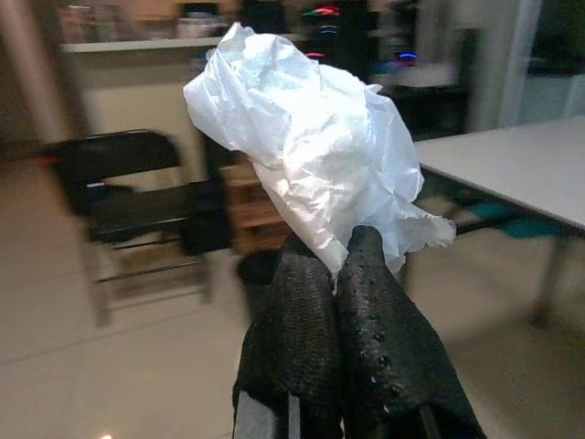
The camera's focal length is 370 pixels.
Could you work out the distance between pixel (x=307, y=297) and the crumpled white paper wad at (x=306, y=156)? (in centimeters) Answer in JSON.
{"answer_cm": 3.6}

Estimate how far from the lens pixel (x=307, y=286) is. (in centimeters) Answer in JSON.
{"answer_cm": 7.1}

Tell me the distance from the camera to pixel (x=279, y=93). (in centimeters) Answer in JSON.
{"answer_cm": 9.3}

Guess how far the crumpled white paper wad at (x=306, y=156) is from the lens. (in centimeters) Answer in JSON.
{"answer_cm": 8.9}

Tell me which of pixel (x=337, y=155) and pixel (x=307, y=337) is more distant from the lens. Answer in JSON.
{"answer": "pixel (x=337, y=155)"}

How far off is pixel (x=407, y=219) from whoever took this picture? (in centimeters) Answer in JSON.
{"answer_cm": 10.2}

Along the viewing direction, how far away is pixel (x=284, y=256)? (in centimeters) Answer in JSON.
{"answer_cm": 8.4}

How much distance separates the camera from pixel (x=307, y=297)? (in centimeters) Answer in JSON.
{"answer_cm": 6.8}

